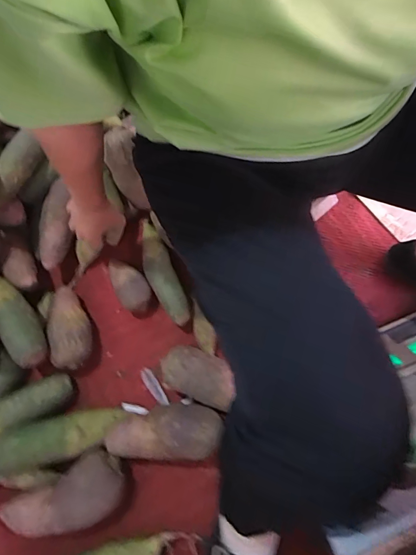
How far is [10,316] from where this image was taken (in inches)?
24.04

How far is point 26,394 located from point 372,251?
2.145 feet

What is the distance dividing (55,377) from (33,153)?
15.52 inches

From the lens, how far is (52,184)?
2.140ft

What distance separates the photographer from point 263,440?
10.37 inches

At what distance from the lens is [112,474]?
1.916 ft

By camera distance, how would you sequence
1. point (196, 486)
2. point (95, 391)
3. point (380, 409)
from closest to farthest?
point (380, 409), point (196, 486), point (95, 391)

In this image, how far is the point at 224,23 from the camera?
16.7cm

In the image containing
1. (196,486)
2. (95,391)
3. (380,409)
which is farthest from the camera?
(95,391)

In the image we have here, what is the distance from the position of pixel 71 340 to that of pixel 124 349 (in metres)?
0.100

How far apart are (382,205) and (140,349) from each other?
1.811ft

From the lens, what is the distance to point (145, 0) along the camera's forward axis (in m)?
0.157

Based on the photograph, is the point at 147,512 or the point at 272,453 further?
the point at 147,512

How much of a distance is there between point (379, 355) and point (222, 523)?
36.8 cm

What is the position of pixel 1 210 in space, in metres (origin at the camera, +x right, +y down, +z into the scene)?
(-0.374, -0.131, 0.644)

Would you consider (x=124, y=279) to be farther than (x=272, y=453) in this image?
Yes

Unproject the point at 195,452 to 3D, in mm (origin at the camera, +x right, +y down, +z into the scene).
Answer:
(-15, 237, 564)

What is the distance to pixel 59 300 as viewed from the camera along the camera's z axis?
0.668 m

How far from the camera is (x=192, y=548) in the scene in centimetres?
60.0

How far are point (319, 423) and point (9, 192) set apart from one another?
632 millimetres

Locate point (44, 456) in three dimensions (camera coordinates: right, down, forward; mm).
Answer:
(-238, 249, 595)

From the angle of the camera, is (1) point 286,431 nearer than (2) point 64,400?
Yes

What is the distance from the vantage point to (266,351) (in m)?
0.274
